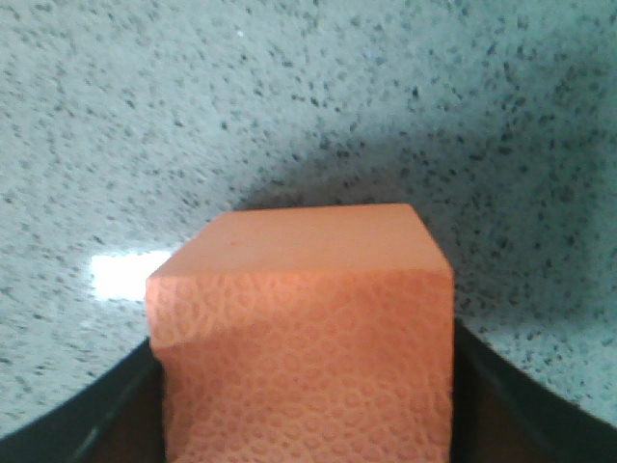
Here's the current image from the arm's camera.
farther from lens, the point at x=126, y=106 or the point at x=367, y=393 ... point at x=126, y=106
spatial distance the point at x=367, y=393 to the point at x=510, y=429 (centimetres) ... 3
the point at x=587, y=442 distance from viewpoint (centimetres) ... 6
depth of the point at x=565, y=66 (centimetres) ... 14
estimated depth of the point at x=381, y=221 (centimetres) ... 13
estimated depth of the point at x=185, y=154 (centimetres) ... 15
